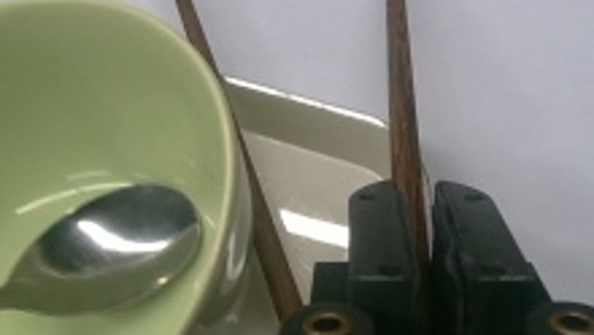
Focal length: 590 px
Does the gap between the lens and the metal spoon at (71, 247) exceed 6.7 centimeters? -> yes
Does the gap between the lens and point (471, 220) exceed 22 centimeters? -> no
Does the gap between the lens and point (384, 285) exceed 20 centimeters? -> no
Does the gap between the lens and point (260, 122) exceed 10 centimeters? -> yes
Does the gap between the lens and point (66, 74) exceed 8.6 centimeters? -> yes
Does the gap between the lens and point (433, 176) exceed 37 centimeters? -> no
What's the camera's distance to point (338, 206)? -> approximately 18.3 centimeters
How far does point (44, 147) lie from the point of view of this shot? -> approximately 18.2 centimeters
